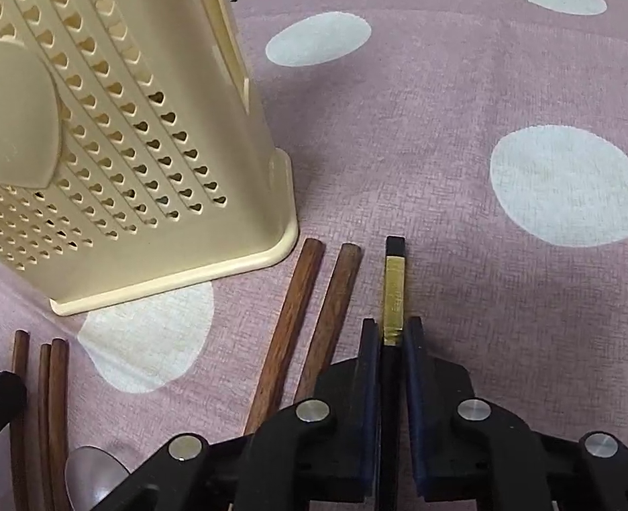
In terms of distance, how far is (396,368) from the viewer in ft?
0.376

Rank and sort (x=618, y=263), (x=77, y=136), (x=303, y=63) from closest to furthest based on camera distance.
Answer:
(x=77, y=136) → (x=618, y=263) → (x=303, y=63)

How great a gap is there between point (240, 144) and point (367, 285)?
6.4 centimetres

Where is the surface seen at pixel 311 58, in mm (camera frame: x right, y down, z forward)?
(-5, -119, 232)

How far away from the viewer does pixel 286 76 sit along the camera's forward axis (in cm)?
22.7

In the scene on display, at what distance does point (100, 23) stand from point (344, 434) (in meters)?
0.099

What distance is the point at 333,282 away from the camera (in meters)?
0.142

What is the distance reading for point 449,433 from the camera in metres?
0.069

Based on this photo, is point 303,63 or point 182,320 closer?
point 182,320

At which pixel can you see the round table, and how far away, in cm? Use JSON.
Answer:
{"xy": [523, 60], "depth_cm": 18.9}

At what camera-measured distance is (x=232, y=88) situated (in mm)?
109

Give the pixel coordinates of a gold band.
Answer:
[394, 286]

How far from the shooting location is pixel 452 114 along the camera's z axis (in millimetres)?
177

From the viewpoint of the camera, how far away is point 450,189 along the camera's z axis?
154 mm

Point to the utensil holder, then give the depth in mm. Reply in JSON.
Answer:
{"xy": [53, 115], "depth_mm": 89}

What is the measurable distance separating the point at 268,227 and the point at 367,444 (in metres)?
0.094

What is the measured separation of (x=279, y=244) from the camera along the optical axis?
0.157 metres

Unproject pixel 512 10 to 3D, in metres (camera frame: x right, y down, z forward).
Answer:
(0.129, -0.168, 0.221)

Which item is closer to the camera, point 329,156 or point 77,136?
point 77,136

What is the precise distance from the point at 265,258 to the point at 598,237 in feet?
0.414

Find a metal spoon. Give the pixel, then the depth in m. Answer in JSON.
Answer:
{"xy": [91, 471], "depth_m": 0.130}
